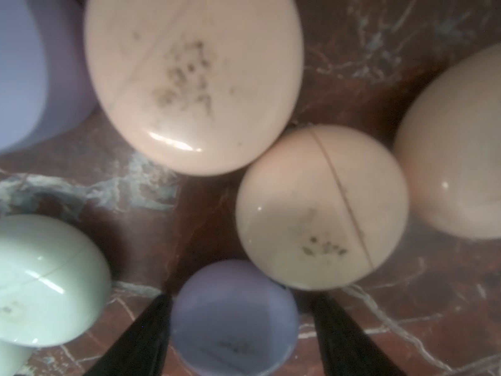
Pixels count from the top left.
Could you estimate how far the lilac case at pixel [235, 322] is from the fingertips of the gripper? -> ~2.2cm
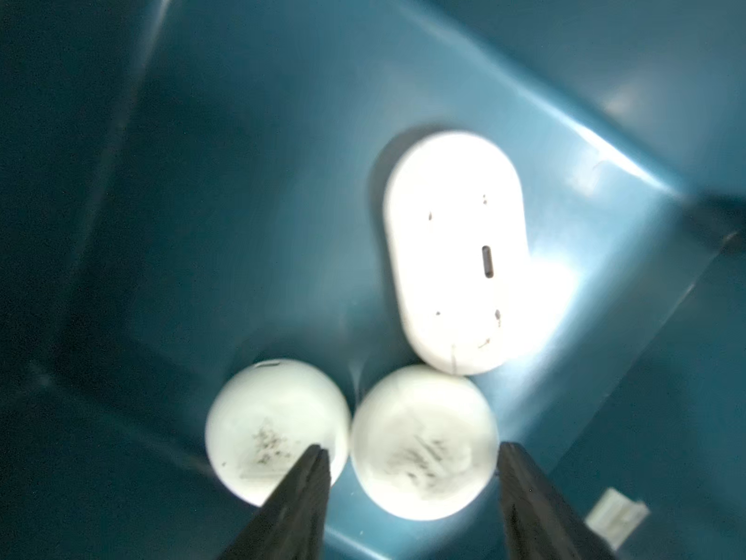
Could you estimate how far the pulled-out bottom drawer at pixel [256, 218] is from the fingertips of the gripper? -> ~9.0cm
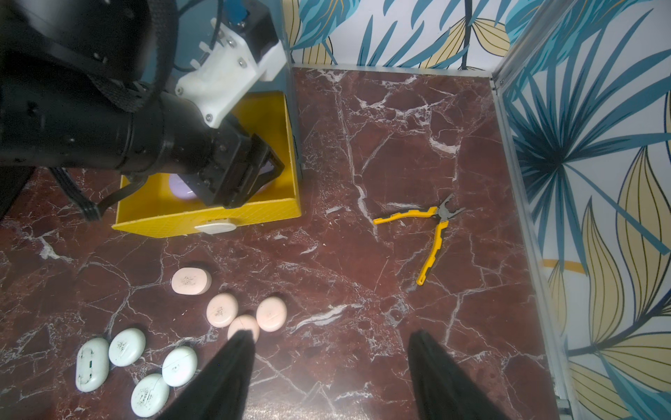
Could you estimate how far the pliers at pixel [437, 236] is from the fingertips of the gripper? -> ~38.8cm
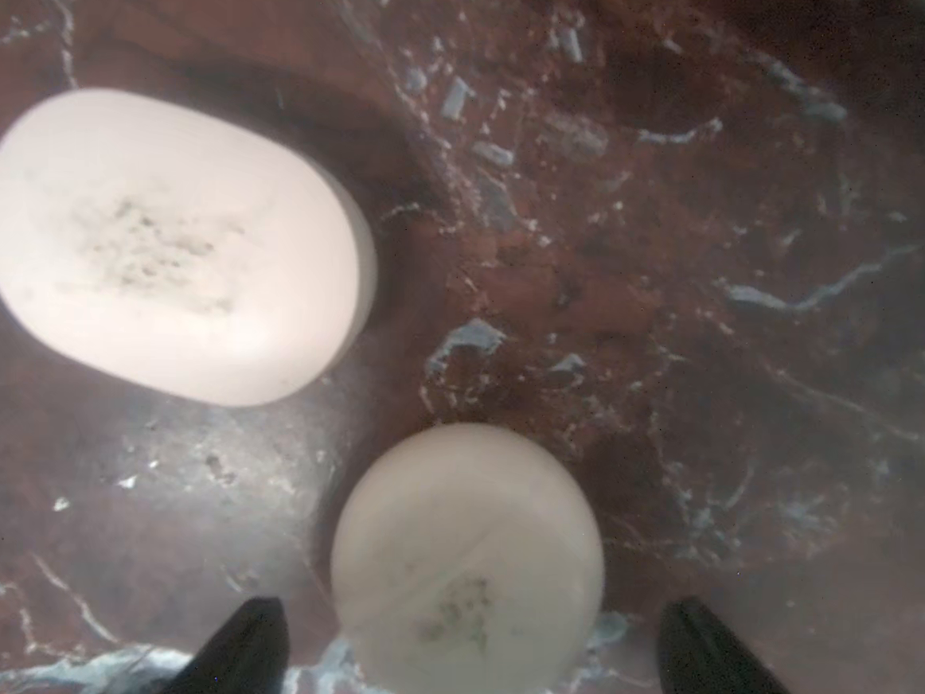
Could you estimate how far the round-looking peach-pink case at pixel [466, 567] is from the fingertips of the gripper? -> ~1.3cm
